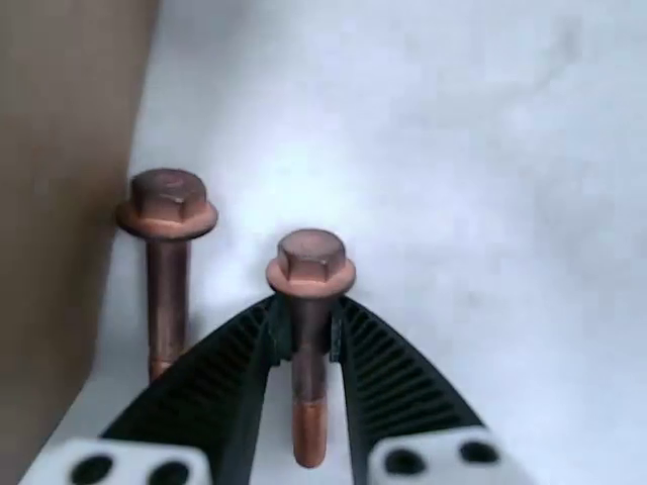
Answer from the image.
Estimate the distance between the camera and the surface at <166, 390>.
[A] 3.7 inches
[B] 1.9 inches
[A] 3.7 inches
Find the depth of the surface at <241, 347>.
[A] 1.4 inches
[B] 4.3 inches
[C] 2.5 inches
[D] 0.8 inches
[B] 4.3 inches
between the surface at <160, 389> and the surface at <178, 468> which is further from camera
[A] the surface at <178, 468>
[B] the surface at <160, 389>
[B] the surface at <160, 389>
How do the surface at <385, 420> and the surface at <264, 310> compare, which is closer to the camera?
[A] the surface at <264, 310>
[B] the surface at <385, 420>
[B] the surface at <385, 420>
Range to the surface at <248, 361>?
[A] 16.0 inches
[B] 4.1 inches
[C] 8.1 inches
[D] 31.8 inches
[B] 4.1 inches
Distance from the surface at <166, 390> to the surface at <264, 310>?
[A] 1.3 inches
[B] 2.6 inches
[A] 1.3 inches
